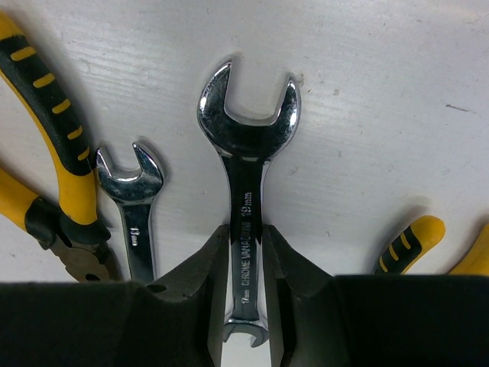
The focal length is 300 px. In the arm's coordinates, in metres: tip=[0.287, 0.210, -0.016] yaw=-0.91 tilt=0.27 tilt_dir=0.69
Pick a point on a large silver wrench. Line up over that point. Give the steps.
Large silver wrench: pixel (246, 130)
Spot straight below the gripper: (244, 232)
Error right in the image ~ 0.002 m
Error up in the image ~ 0.056 m
Image right, in the arm's axes = (cos(yaw), sin(yaw)) = (cos(-0.91), sin(-0.91)) = (0.614, -0.790)
Image up, in the arm's axes = (-sin(yaw), cos(yaw)) = (0.790, 0.614)
Move = error right * image right + error up * image up = 0.002 * (0.614, -0.790) + 0.056 * (0.790, 0.614) = (0.045, 0.033) m
Goal = tip + move = (0.287, 0.210) + (0.045, 0.033) = (0.332, 0.243) m
Distance to move = sqrt(0.045**2 + 0.033**2) = 0.056 m
Lined up to begin with (within 0.02 m)? 0.056 >= 0.02, so no
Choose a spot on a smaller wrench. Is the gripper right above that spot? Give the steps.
Smaller wrench: pixel (131, 183)
Spot straight below the gripper: (244, 232)
Error right in the image ~ -0.047 m
Error up in the image ~ 0.032 m
Image right, in the arm's axes = (cos(yaw), sin(yaw)) = (cos(-0.91), sin(-0.91)) = (0.614, -0.790)
Image up, in the arm's axes = (-sin(yaw), cos(yaw)) = (0.790, 0.614)
Move = error right * image right + error up * image up = -0.047 * (0.614, -0.790) + 0.032 * (0.790, 0.614) = (-0.004, 0.057) m
Goal = tip + move = (0.287, 0.210) + (-0.004, 0.057) = (0.283, 0.267) m
Distance to move = sqrt((-0.004)**2 + 0.057**2) = 0.057 m
Lined up (within 0.02 m)? 0.057 >= 0.02, so no
